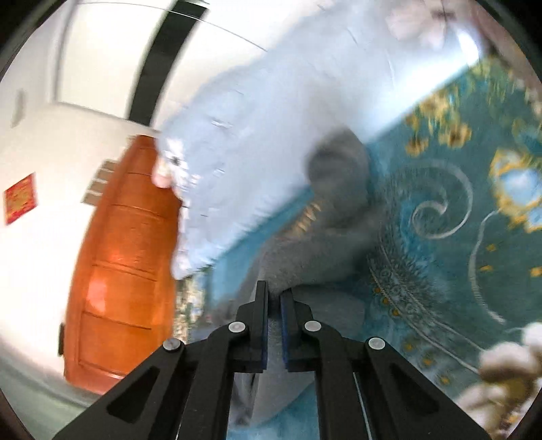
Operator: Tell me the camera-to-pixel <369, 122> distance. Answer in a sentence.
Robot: Pixel <369, 122> has a depth from the camera of 9.2 inches.
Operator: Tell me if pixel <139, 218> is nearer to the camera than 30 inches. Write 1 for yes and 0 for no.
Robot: 0
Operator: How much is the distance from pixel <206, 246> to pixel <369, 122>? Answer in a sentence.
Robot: The distance of pixel <206, 246> from pixel <369, 122> is about 20.3 inches.
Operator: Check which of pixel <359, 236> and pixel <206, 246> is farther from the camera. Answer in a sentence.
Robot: Of pixel <359, 236> and pixel <206, 246>, the one farther from the camera is pixel <206, 246>.
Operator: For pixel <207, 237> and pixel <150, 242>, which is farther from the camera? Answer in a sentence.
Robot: Between pixel <150, 242> and pixel <207, 237>, the one that lies farther from the camera is pixel <150, 242>.
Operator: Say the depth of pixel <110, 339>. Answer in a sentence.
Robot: Pixel <110, 339> sits 26.1 inches from the camera.
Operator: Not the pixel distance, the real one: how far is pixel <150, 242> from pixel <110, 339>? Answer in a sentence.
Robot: The direct distance between pixel <150, 242> and pixel <110, 339> works out to 23.2 inches.
